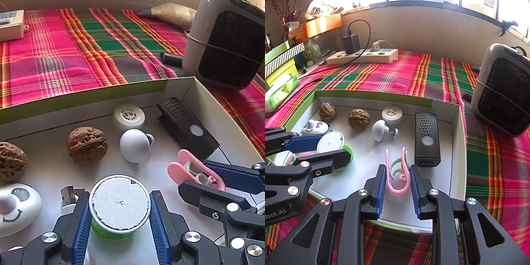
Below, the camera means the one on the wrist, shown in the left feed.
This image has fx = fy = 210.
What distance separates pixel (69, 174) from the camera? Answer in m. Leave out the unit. 0.149
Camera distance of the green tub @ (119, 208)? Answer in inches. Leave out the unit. 4.2
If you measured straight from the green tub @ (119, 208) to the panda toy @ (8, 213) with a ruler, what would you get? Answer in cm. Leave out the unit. 6.5
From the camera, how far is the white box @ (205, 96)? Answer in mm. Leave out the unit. 206
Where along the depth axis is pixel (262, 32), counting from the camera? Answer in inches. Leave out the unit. 8.2
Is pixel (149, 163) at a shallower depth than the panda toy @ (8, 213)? no
